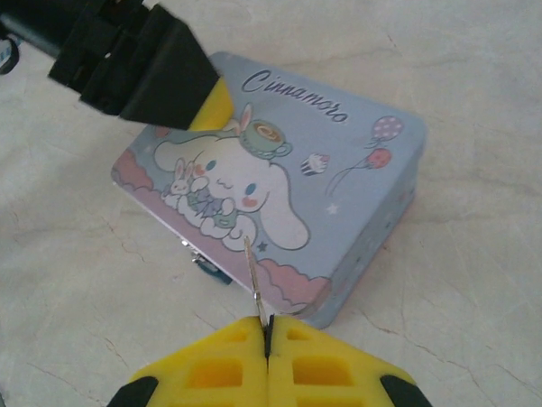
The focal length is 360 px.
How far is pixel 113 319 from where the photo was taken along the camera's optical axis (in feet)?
0.915

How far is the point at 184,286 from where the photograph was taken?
0.274 m

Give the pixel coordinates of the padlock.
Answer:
(210,268)

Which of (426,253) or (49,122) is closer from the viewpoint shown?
(426,253)

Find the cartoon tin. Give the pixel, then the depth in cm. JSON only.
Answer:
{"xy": [338, 167], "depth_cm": 19.1}

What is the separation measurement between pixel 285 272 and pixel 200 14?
1.253ft

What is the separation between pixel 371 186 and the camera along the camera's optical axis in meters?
0.182

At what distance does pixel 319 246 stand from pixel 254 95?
11.5 centimetres

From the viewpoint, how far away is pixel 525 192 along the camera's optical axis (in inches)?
9.17

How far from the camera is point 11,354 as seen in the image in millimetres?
292

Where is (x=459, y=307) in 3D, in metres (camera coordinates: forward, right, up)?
(0.215, 0.114, -0.063)

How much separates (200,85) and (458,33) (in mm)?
238

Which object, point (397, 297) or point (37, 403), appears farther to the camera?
point (37, 403)

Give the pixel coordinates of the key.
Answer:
[253,280]

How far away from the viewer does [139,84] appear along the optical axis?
0.611 feet

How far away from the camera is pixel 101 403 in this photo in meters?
0.251

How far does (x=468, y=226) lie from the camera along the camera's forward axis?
9.20 inches

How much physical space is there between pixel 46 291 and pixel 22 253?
6.1 centimetres

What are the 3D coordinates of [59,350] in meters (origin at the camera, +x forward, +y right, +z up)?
(0.280, -0.171, -0.119)

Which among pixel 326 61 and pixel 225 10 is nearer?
pixel 326 61
